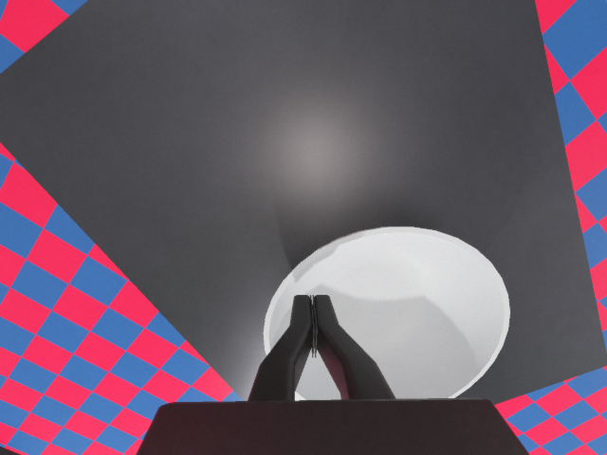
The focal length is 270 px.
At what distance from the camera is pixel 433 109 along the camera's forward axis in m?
0.147

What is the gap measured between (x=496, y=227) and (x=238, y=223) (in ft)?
0.544

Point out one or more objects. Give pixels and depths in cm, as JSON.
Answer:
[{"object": "bowl", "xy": [402, 309], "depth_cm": 19.1}]

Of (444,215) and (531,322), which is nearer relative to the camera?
(444,215)

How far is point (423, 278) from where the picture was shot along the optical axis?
7.07 inches

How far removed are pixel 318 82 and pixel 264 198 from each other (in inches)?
2.79

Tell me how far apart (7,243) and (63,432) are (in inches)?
7.50

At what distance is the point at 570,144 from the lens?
0.155m

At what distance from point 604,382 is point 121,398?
0.407m

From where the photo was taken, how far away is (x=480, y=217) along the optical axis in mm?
170

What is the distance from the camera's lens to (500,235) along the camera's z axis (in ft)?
0.574

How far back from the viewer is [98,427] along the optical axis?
0.792 feet

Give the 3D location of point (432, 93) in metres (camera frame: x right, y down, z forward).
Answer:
(0.069, -0.072, 0.144)

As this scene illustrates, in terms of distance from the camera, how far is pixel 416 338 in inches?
7.59

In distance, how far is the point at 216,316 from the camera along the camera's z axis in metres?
0.197

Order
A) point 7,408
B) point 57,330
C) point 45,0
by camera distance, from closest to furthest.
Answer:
point 45,0, point 57,330, point 7,408

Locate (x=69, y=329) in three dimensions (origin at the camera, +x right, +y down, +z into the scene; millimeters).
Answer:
(-175, 76, 201)

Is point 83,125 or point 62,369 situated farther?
point 62,369
